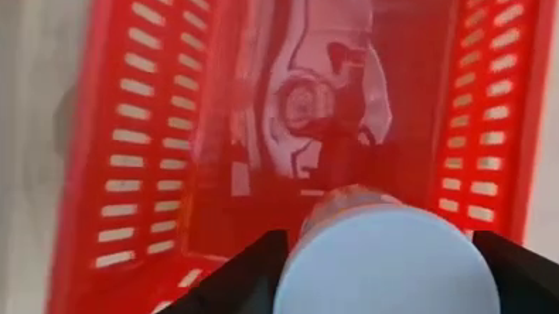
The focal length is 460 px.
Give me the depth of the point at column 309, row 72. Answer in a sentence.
Relative to the camera, the point at column 309, row 72 sits at a depth of 16.7 centimeters.

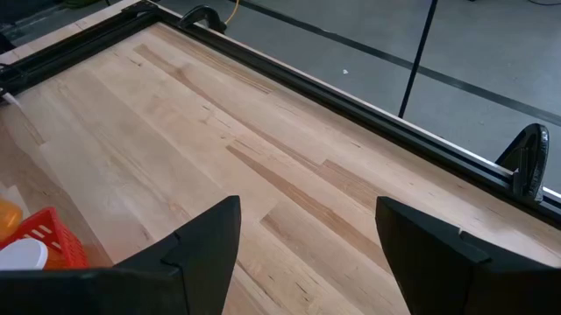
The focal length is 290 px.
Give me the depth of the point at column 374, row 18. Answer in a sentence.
Relative to the camera, the point at column 374, row 18 sits at a depth of 228.8 centimeters.

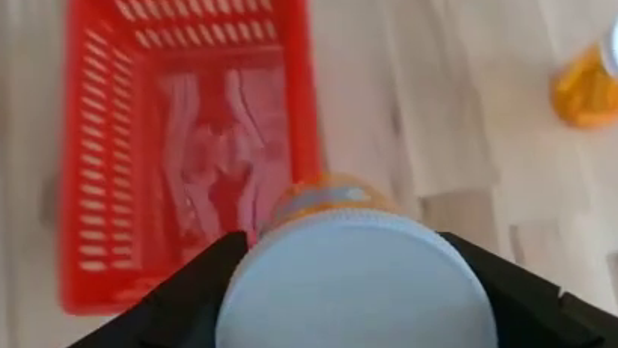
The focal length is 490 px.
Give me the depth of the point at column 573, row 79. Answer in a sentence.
Relative to the camera, the point at column 573, row 79 sits at a depth of 24.9 centimeters.

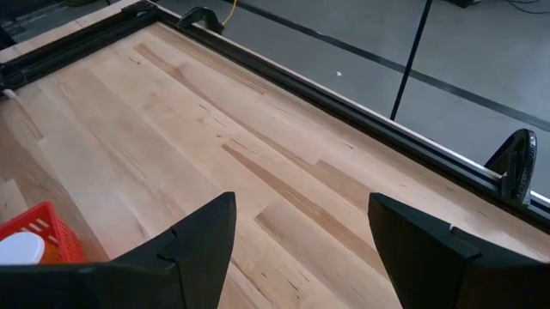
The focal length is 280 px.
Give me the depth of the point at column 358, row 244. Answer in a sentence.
Relative to the camera, the point at column 358, row 244 sits at a depth of 28.7 centimeters.

